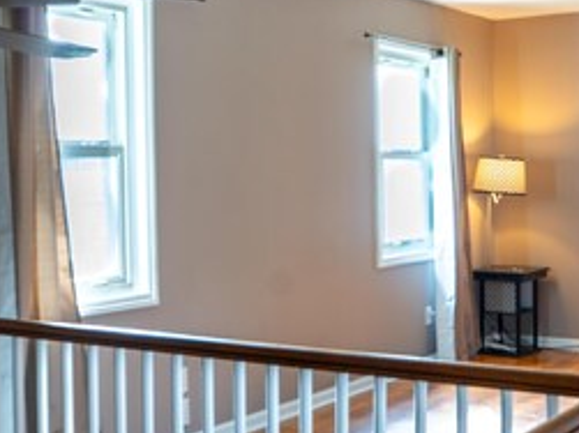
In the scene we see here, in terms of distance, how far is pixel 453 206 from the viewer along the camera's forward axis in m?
6.11

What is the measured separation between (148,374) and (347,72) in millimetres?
2864

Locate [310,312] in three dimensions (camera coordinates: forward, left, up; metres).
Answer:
(5.17, -0.12, -0.50)

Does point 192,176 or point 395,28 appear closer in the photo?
point 192,176

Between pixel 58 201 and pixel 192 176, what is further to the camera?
pixel 192 176

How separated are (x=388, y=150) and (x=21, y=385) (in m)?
3.08

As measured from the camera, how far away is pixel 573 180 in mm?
6680

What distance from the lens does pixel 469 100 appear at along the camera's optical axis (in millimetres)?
6674

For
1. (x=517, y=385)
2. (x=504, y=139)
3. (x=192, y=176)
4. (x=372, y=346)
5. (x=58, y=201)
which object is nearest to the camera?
(x=517, y=385)

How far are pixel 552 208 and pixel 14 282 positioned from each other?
4.25 meters

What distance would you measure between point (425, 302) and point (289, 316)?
1404mm

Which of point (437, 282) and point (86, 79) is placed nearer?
point (86, 79)

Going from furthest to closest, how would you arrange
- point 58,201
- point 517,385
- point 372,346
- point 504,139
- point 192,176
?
point 504,139
point 372,346
point 192,176
point 58,201
point 517,385

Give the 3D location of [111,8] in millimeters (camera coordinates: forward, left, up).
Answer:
(4192, 730, 871)

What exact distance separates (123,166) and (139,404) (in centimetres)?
100

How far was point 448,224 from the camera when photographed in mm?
6109

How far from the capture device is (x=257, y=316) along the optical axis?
15.8 ft

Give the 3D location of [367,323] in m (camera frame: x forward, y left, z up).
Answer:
(5.61, -0.45, -0.61)

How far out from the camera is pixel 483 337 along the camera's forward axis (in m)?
6.70

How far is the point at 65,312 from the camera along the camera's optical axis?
3.76m

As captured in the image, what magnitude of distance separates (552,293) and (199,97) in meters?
3.43

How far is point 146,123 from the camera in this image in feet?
13.9

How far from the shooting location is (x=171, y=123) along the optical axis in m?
4.34
